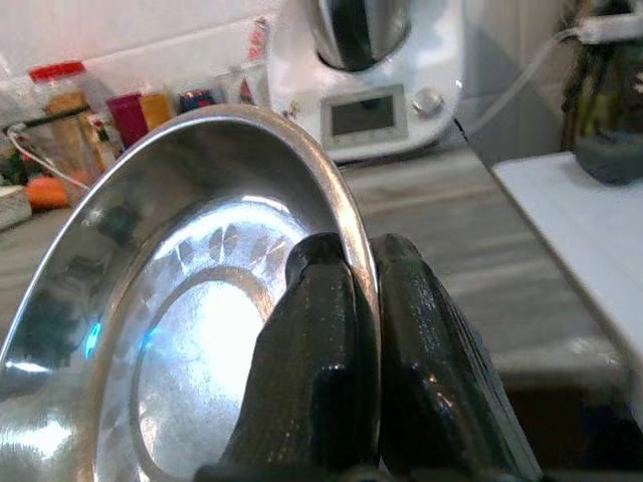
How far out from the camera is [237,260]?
0.153 m

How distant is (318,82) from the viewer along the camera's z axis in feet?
1.930

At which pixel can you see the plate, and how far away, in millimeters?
(180, 331), 158 millimeters

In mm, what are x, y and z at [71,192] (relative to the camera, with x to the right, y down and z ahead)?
(-426, -72, 691)

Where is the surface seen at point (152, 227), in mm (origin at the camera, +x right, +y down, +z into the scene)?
(-73, -3, 175)

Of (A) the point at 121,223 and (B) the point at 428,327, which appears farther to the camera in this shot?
(A) the point at 121,223

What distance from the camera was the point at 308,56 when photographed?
1.985 feet

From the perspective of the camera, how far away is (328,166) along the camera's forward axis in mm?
96

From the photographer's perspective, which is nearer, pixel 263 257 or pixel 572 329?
pixel 263 257

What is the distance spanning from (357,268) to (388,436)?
29mm

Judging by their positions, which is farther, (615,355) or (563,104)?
(563,104)

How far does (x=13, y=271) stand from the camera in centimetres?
47.6

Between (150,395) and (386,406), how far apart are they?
0.122 m

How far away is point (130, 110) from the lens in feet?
2.646

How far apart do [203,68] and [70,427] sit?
815 millimetres

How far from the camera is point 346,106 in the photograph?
566 mm

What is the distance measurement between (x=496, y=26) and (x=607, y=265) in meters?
0.631

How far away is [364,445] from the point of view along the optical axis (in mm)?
64
